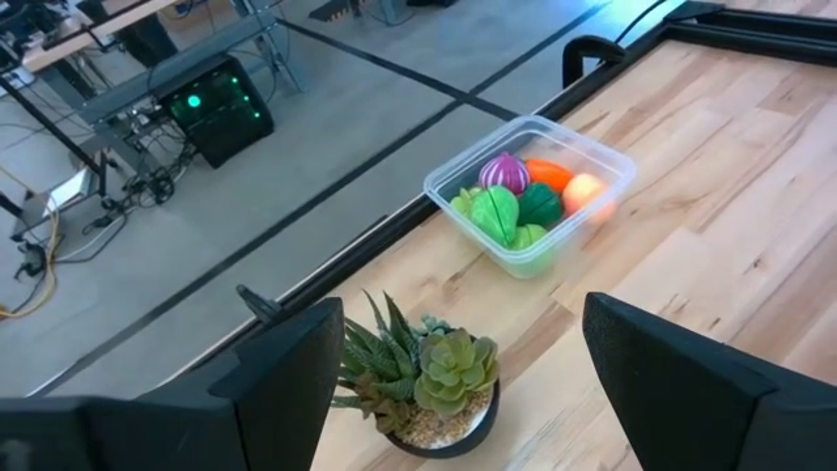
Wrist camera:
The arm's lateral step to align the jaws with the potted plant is 1.5 centimetres to the left.
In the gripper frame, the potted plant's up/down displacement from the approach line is 14.8 centimetres down.
